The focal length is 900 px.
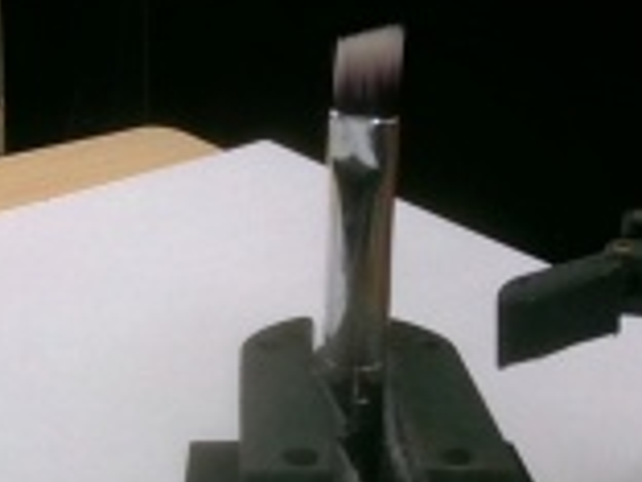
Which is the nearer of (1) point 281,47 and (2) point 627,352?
(2) point 627,352

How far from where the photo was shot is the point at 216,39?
4.573 feet

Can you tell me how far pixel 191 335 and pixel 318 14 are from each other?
0.93 meters

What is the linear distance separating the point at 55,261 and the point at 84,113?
3.567ft

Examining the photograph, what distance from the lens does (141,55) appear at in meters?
1.49

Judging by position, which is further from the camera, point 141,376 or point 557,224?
point 557,224

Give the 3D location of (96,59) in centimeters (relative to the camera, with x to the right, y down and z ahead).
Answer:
(-36.0, -28.7, 143.9)

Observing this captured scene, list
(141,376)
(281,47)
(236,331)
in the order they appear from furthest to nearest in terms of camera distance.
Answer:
(281,47)
(236,331)
(141,376)

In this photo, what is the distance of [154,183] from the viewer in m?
0.55

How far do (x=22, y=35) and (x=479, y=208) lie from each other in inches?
28.72

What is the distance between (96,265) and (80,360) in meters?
0.09

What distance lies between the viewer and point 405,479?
0.08 m

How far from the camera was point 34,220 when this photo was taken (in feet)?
1.55

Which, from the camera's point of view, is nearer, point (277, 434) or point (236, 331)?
point (277, 434)

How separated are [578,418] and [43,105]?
1.20 meters

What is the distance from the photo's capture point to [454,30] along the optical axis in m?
1.13

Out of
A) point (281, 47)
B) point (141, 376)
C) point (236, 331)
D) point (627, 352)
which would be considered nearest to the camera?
point (141, 376)

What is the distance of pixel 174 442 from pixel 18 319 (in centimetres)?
10.5

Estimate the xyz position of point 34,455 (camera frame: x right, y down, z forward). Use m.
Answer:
(-0.103, 0.077, 0.309)

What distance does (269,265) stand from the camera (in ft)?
1.58

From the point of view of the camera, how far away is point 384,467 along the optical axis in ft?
0.28

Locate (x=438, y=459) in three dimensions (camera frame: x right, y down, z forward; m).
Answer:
(0.010, 0.019, 0.076)

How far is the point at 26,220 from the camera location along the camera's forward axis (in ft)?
1.54
